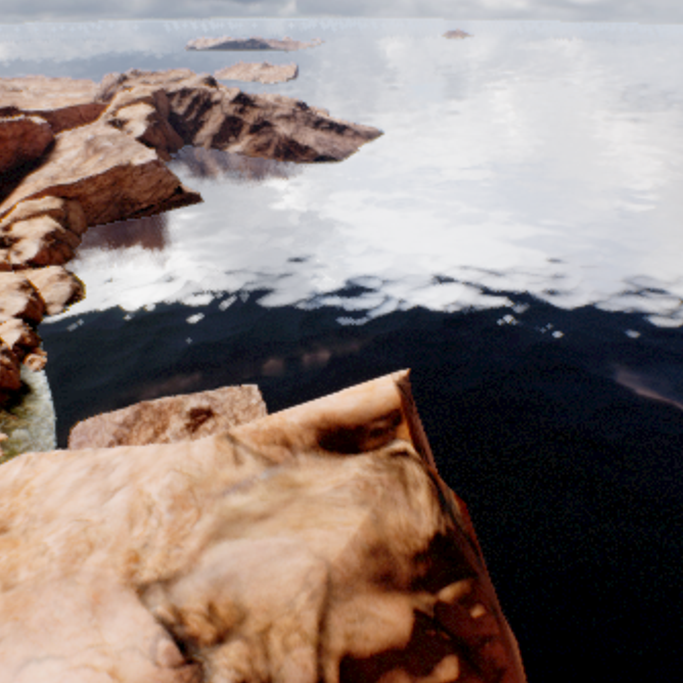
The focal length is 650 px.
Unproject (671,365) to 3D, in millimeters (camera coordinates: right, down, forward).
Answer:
(26173, 1574, 55382)

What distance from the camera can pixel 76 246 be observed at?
237 ft

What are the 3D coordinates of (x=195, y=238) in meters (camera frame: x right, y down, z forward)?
(-17.52, -12.40, 75.64)

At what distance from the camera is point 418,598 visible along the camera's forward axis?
484 inches

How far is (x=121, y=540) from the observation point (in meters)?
11.4

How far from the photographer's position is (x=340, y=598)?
1149 cm

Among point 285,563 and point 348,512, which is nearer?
point 285,563

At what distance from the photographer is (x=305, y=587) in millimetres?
11271

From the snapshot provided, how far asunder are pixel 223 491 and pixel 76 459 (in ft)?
10.9

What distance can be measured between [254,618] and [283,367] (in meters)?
42.1

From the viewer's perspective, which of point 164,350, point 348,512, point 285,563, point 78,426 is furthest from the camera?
point 164,350

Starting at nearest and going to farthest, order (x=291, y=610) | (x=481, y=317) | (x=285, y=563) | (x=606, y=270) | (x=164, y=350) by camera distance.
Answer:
(x=291, y=610), (x=285, y=563), (x=164, y=350), (x=481, y=317), (x=606, y=270)

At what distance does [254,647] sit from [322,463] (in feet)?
13.6

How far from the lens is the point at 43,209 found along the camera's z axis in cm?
7011

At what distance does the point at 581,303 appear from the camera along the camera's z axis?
6434cm

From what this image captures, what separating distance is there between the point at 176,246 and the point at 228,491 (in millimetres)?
64426

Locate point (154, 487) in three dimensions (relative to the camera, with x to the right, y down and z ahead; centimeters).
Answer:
(-353, 269, 1229)

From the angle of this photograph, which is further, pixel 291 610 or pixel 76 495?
pixel 76 495

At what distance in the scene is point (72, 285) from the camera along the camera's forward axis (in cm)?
6103

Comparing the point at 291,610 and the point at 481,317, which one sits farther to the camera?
the point at 481,317

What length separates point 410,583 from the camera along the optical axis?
1240 cm

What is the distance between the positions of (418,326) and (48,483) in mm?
48362

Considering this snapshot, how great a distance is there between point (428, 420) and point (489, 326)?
51.7 ft
